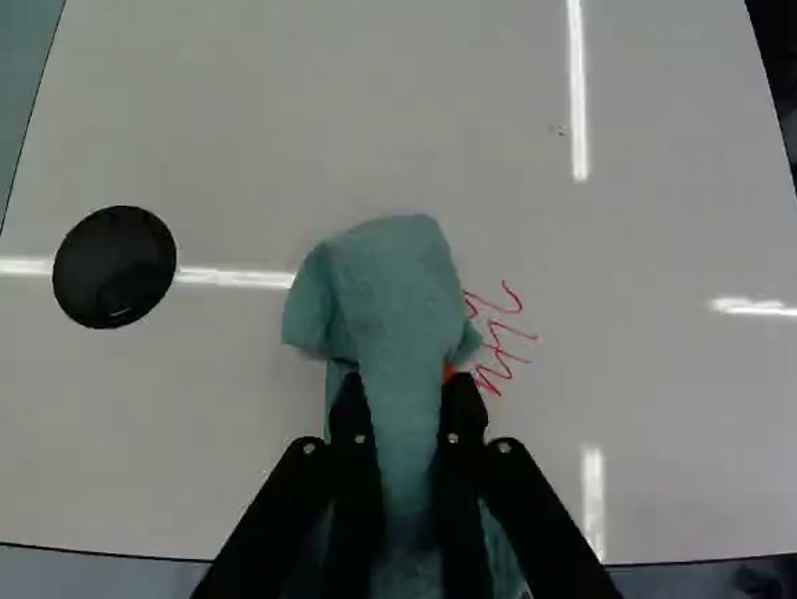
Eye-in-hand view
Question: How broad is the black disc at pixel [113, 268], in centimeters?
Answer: 8.1 cm

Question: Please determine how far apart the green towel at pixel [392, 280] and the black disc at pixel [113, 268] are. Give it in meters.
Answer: 0.182 m

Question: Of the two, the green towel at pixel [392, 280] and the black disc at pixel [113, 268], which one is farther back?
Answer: The black disc

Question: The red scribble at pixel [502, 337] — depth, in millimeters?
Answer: 209 mm

